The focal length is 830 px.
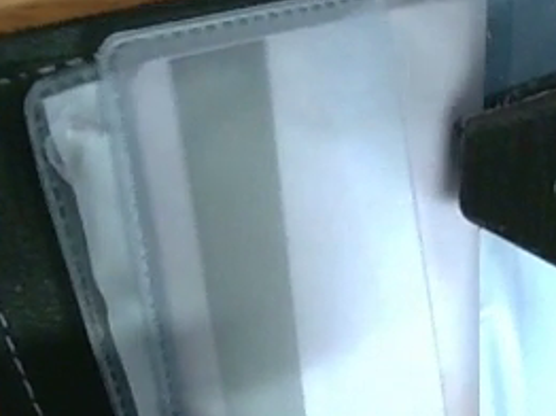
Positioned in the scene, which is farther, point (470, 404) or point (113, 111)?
point (470, 404)

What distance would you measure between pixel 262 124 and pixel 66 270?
2.8cm

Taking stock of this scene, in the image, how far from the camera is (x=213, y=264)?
101 millimetres

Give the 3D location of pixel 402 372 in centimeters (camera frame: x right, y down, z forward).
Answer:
(1.9, 2.6, 12.7)

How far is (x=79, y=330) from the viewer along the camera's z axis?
97mm

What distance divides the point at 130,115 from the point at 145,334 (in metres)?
0.025

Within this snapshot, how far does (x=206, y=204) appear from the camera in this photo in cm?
9.8

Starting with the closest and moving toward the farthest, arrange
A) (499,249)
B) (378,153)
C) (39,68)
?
(39,68) → (378,153) → (499,249)

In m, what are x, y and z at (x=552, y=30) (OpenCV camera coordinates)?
(0.043, -0.028, 0.128)

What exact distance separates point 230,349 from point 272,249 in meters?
0.014

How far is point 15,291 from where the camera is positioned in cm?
9.2

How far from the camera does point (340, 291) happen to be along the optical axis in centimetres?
11.5

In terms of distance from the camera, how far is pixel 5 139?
88 millimetres

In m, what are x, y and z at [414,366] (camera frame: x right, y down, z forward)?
(0.022, 0.025, 0.129)

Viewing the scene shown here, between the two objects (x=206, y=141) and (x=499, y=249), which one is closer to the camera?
(x=206, y=141)

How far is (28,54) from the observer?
88mm

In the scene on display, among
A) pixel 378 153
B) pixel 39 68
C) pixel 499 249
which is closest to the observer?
pixel 39 68

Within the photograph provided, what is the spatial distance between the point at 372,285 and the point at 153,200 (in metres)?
0.038

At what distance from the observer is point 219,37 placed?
9.5cm

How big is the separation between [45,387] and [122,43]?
3.9 centimetres

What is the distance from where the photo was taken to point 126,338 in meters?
0.096
